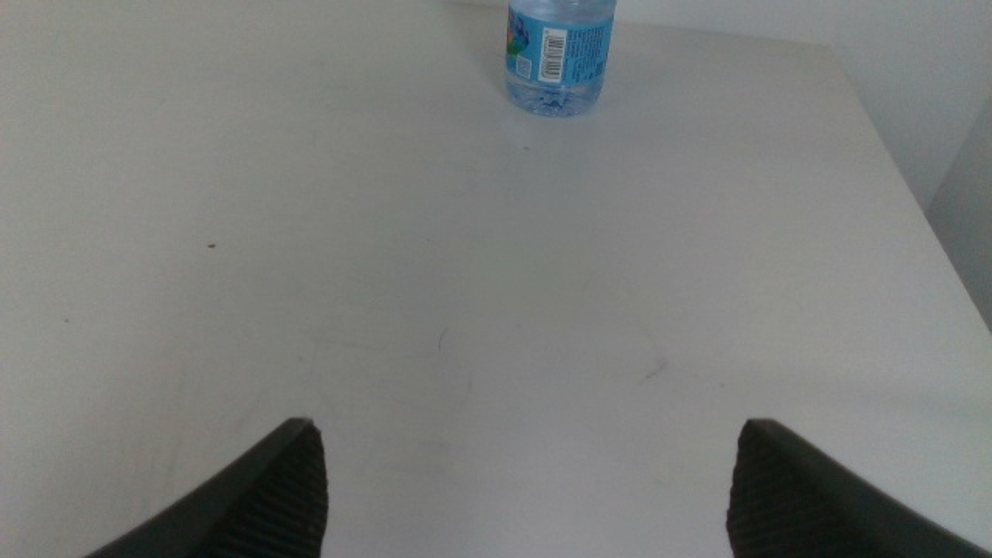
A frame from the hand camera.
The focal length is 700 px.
Operator: How should I move, left or right, to get my gripper in line with the bottle at (560, 30)?
Robot: right
Operator: Along the gripper's forward direction, how far do the fingertips have left to the bottle at (560, 30)? (Unit: inches)
Robot: 14.2
